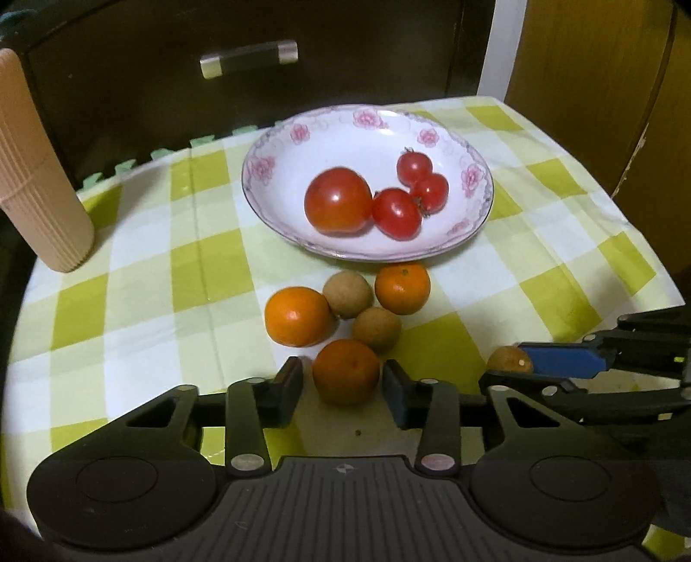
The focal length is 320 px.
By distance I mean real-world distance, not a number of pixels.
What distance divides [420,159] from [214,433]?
0.223 m

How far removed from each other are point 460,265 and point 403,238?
0.044m

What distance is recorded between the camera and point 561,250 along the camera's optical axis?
214 millimetres

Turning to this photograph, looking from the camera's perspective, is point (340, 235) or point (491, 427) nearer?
point (491, 427)

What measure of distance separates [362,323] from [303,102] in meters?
0.250

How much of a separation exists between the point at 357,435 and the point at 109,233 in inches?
9.57

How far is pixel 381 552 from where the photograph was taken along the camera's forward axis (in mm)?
37

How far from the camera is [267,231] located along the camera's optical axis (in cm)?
21.7

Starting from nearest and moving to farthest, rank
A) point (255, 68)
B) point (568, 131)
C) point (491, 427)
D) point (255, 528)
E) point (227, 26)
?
point (255, 528) < point (491, 427) < point (227, 26) < point (255, 68) < point (568, 131)

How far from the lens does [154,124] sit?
0.815ft

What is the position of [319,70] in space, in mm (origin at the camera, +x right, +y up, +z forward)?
(-24, 218, 264)

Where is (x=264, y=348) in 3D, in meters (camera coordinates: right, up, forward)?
(-0.043, -0.030, 0.171)

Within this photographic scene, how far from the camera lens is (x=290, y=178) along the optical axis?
9.18 inches

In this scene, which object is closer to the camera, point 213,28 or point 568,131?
point 213,28

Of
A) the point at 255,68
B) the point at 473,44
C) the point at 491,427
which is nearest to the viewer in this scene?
the point at 491,427

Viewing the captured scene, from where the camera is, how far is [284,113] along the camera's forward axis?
0.292 meters

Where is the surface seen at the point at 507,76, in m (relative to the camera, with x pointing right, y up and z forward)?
(0.462, 0.611, 0.679)

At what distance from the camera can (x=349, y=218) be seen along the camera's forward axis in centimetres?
18.5

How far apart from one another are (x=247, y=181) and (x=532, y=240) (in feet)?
0.701

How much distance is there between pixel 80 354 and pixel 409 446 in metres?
0.207

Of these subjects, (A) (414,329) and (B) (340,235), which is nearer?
(A) (414,329)

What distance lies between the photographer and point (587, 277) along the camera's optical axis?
201 millimetres

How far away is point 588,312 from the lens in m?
0.186
